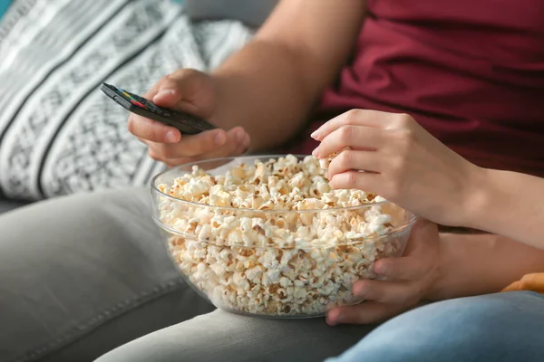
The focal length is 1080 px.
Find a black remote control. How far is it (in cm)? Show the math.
Position in the image: (157, 111)
Endpoints: (101, 89), (213, 128)
Apparent span = √((213 − 101)² + (128 − 89)²) = 119 px
True span ≈ 11.3 cm
Distance from the camera = focal length × true span / apparent span = 1080 × 11.3 / 119 = 102.6 cm
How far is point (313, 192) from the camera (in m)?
1.002
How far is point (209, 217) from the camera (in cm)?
92.2
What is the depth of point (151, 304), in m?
1.140
